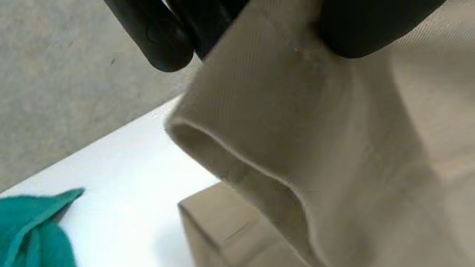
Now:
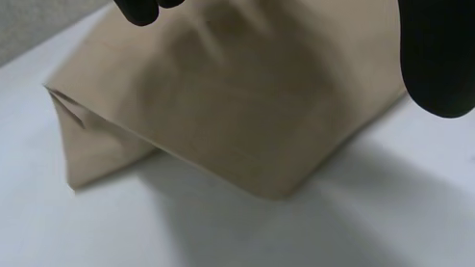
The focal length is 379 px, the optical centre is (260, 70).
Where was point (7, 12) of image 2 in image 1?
[109, 89]
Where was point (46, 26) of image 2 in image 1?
[141, 103]
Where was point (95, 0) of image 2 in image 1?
[187, 80]
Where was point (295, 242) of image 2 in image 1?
out of view
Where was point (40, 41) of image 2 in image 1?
[134, 117]
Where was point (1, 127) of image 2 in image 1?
[116, 220]
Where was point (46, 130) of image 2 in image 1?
[168, 237]
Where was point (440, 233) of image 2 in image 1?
out of view
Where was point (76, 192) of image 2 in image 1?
out of view
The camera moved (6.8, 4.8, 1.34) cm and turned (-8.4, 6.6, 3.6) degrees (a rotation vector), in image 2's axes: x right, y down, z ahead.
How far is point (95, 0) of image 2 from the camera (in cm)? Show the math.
Same point in image 1: (187, 80)
Lens distortion: small
With the camera's turn undone = (187, 80) rotated by (8.4, -6.6, -3.6) degrees = (139, 30)
Parallax in x = 139 - 95 = 44 px
Pixels from centre = 139 - 260 = -121 px
Depth = (focal length * move right - pixels from centre * move ahead) / parallax = (379 * 6.8 - (-121) * 1.34) / 44 = (2577.2 - (-162.14)) / 44 = 2739.34 / 44 = 62.3 cm
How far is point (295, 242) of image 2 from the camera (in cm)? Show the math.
Same point in image 1: out of view, so can't triangulate
Depth by eye ≈ 13.8 cm
